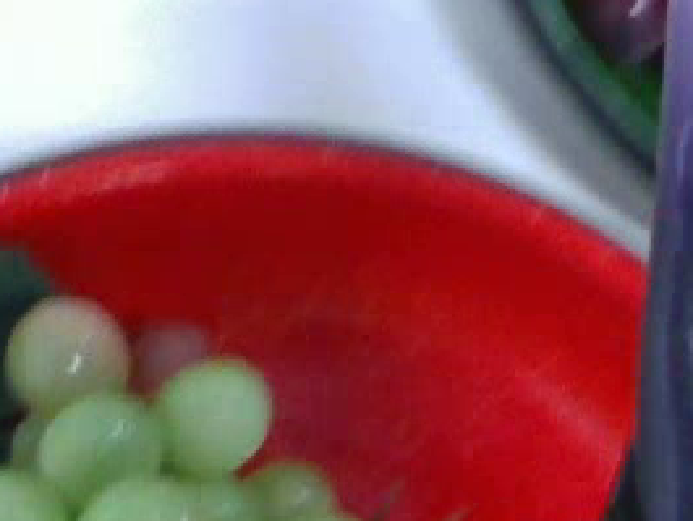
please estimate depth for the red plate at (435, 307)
0.316 m.

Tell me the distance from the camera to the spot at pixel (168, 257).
0.306 m.

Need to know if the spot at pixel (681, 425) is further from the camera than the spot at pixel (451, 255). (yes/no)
No.

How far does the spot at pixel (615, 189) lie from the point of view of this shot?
0.339 m.

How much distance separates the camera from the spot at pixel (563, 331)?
0.305 m.

